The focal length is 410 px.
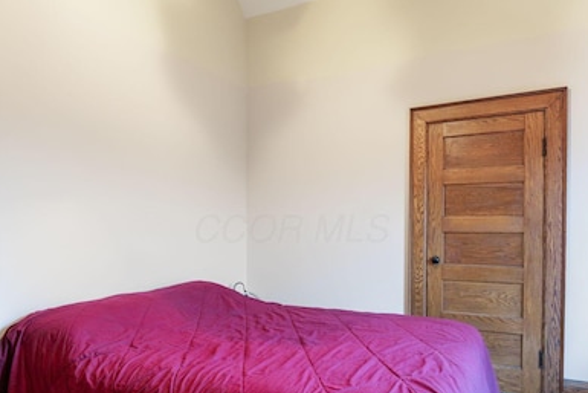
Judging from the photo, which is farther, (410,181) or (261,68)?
(261,68)

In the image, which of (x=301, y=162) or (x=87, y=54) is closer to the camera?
(x=87, y=54)

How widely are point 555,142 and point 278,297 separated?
7.94 ft

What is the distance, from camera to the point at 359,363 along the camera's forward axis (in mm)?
1565

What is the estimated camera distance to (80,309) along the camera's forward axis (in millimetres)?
2036

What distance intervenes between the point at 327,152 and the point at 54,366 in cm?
251

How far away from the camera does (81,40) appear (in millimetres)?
2502

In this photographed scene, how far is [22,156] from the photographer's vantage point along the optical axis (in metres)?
2.15

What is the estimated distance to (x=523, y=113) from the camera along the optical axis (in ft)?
9.50

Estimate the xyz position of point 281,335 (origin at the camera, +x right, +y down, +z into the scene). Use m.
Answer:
(-0.06, 0.70, 2.02)

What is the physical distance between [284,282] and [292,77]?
1.82m

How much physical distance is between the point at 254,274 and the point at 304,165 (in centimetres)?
109

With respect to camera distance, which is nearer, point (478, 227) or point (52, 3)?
point (52, 3)

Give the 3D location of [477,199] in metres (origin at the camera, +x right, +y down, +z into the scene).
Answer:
(1.32, 0.03, 3.00)

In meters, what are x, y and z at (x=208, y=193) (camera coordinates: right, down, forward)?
(-0.71, -0.01, 3.43)

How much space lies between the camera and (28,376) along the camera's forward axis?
1.82 metres

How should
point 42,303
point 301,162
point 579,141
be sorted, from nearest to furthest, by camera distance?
1. point 42,303
2. point 579,141
3. point 301,162

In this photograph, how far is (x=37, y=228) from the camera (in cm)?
217

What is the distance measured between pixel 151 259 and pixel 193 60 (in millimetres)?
1589

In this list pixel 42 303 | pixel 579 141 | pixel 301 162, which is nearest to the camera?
pixel 42 303

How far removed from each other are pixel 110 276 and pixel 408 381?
1956 mm

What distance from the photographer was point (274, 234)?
12.2ft

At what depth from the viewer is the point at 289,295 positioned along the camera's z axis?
3.62m
